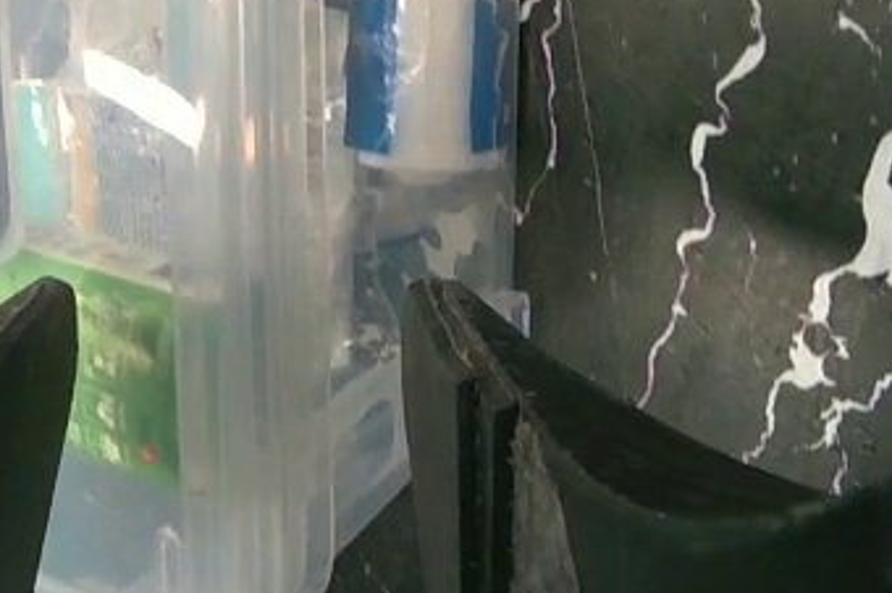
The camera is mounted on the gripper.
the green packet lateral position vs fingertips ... 19 mm left.
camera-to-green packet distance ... 162 mm.
